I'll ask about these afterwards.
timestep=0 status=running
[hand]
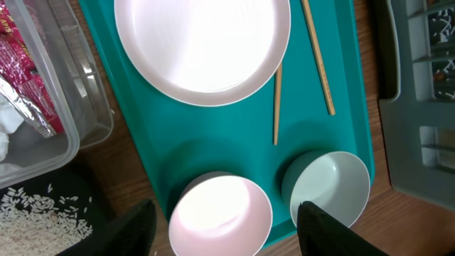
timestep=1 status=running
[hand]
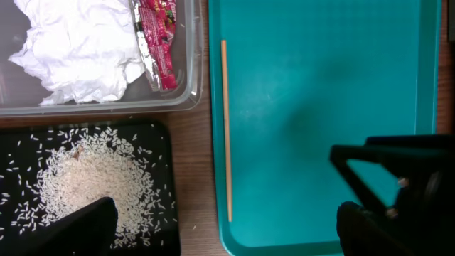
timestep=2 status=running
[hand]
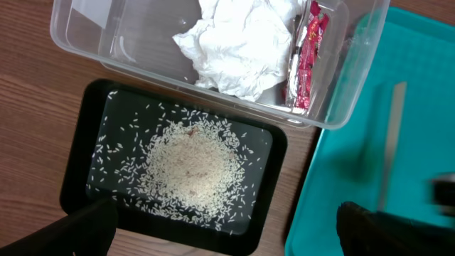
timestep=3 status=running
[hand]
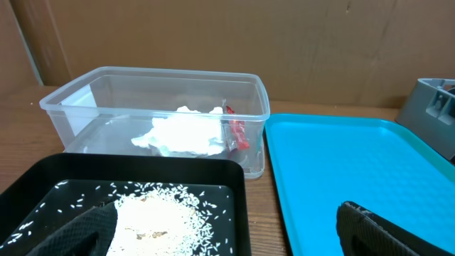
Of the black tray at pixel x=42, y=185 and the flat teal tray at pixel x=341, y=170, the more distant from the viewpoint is the flat teal tray.
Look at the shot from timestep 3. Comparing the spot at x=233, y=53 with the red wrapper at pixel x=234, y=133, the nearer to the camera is the red wrapper at pixel x=234, y=133.
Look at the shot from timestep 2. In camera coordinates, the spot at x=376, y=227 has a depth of 7 centimeters.
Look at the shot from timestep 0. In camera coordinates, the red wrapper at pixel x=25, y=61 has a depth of 20 centimeters.
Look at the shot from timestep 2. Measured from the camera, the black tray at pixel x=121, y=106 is 33 centimeters away.
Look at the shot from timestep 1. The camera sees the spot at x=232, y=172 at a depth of 31 centimeters.
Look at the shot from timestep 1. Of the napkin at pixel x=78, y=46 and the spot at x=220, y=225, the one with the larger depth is the spot at x=220, y=225.
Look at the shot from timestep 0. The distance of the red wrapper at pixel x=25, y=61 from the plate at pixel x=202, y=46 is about 16 centimeters.
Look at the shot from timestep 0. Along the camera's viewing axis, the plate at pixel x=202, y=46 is 26 centimeters out.
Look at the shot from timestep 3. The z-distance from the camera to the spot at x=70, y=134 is 33 centimeters.
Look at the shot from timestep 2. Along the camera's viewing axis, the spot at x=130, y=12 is 32 centimeters out.
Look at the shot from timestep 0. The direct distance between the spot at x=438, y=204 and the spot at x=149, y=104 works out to 42 centimeters.
